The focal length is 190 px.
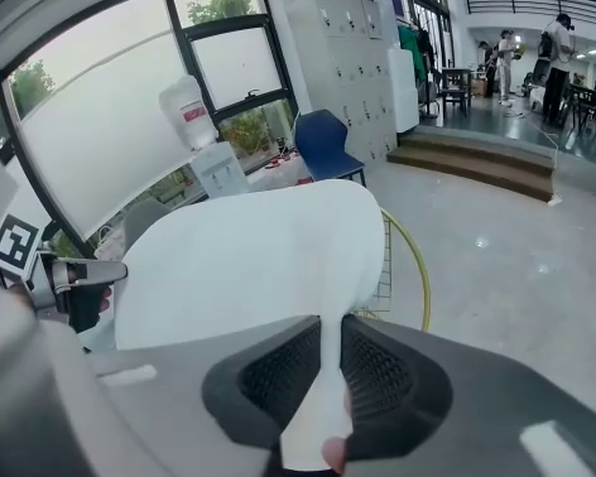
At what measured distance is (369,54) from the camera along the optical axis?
126.6cm

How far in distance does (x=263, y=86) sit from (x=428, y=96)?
240.0cm

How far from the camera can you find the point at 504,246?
76.3 centimetres

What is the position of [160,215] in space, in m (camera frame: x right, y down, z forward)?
(-0.813, -0.125, 1.040)

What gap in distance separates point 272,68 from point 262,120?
0.565m

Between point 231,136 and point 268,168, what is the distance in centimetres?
64.1

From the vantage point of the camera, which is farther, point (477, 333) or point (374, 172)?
point (374, 172)

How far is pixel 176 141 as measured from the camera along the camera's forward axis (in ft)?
4.951

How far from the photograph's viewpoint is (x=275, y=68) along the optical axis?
5.240 feet

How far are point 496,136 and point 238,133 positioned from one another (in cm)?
287.9

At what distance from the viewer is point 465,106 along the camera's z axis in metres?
1.855

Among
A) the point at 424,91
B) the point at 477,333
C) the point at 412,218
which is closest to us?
the point at 477,333

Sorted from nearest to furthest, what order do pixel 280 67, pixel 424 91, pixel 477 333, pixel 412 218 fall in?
pixel 477 333 < pixel 412 218 < pixel 280 67 < pixel 424 91

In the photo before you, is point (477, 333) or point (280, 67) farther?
point (280, 67)

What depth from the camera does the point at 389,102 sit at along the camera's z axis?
1.651m

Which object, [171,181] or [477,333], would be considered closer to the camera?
[477,333]

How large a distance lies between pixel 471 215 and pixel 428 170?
0.812 meters

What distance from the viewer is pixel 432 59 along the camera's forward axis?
165.9cm

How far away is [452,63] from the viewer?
2.515m

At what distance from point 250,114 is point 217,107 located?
36.7 centimetres

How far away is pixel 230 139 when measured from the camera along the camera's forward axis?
182.9 centimetres

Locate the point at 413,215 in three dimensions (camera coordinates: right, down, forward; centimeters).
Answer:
(87.2, -17.3, 127.2)

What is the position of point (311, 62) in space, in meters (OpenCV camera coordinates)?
(0.052, -1.570, 1.323)
